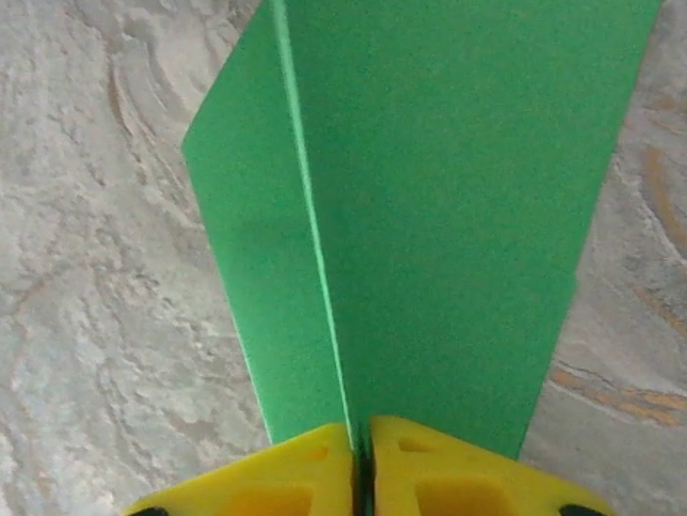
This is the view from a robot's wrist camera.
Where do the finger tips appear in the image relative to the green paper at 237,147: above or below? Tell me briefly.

In the image, the finger tips are below the green paper at 237,147.

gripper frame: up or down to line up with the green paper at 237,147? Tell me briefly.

It's up.

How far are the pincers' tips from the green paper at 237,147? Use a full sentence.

From the fingertips, the distance to the green paper at 237,147 comes to 2.9 in.

